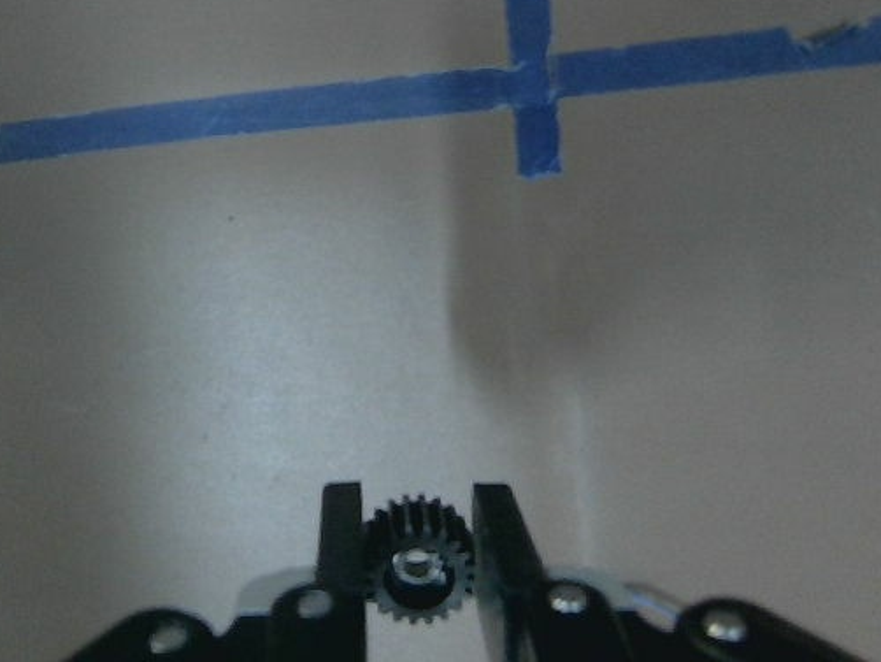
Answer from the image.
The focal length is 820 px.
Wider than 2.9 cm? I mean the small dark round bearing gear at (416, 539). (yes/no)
no

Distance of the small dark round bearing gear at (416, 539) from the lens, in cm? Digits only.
14.2

